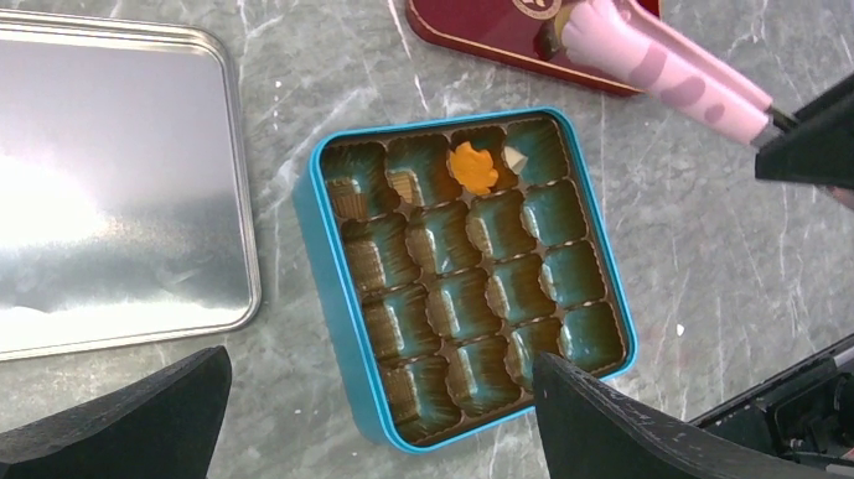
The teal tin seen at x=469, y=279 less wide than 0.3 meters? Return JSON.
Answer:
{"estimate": true}
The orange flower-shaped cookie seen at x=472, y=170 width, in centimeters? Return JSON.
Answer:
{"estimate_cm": 2.6}
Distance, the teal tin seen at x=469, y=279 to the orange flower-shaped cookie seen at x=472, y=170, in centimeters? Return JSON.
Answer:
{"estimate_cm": 7.2}
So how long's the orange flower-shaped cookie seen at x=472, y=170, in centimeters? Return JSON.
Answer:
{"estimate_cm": 3.7}
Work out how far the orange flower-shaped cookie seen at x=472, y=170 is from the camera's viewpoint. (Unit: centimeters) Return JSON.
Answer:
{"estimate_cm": 35.1}
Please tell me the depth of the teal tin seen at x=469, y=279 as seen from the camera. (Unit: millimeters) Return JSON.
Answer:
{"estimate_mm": 352}
